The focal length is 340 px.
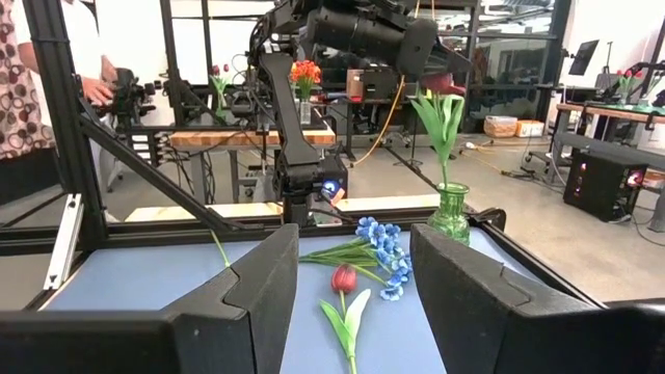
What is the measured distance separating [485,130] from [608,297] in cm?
402.2

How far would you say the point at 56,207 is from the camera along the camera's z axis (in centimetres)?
280.8

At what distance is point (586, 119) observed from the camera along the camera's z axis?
323.7 centimetres

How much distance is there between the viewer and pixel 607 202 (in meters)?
2.650

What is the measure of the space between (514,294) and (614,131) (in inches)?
157.38

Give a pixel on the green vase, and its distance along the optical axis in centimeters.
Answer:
(452, 217), 52.8 centimeters

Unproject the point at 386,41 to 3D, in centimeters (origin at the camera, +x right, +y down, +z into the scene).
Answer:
(6.8, -17.5, 41.4)

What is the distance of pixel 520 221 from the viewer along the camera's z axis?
2651 mm

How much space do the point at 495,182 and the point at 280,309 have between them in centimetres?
387.2

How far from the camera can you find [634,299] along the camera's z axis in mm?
1772

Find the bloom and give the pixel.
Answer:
[447,80]

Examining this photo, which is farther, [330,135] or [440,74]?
[330,135]

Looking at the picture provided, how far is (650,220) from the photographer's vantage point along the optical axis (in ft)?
8.483

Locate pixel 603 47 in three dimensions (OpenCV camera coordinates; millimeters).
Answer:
(2831, -1410, 3468)

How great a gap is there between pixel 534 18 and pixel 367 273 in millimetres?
5730

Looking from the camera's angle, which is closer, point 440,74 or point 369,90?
point 440,74

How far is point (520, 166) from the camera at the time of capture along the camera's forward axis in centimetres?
394.8

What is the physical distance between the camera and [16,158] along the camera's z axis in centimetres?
281.2

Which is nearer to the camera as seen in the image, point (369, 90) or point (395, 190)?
point (395, 190)

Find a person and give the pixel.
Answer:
[42, 84]
